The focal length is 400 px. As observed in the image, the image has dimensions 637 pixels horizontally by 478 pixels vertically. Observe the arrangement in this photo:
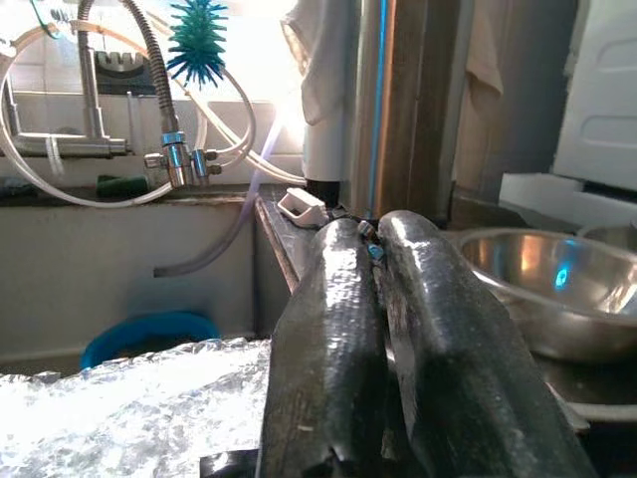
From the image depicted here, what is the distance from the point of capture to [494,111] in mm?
502

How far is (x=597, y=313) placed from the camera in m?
0.17

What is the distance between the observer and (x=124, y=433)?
0.12m

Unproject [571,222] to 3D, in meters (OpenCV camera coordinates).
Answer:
(0.281, -0.008, 0.440)

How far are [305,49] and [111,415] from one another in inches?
16.13

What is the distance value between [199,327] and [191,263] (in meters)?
0.09

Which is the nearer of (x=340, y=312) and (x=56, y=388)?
(x=340, y=312)

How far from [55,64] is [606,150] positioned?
69.6cm

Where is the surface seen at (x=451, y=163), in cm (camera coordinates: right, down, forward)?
(12.9, -6.5, 38.8)

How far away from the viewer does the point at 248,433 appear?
124 mm

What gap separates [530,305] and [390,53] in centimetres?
26.0

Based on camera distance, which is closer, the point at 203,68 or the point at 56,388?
the point at 56,388

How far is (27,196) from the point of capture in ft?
1.62

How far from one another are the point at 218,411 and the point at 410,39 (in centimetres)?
33.6

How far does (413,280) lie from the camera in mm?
68

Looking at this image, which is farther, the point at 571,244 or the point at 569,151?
the point at 569,151

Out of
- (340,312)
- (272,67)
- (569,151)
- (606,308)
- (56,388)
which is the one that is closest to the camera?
(340,312)

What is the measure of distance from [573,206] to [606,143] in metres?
0.08

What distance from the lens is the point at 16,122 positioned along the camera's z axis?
0.48 metres

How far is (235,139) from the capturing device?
0.51 meters

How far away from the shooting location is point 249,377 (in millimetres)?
143

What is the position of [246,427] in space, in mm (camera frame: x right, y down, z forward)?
(-23, 62, 125)

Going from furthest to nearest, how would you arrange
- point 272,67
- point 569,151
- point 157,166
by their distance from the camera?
point 272,67 → point 569,151 → point 157,166
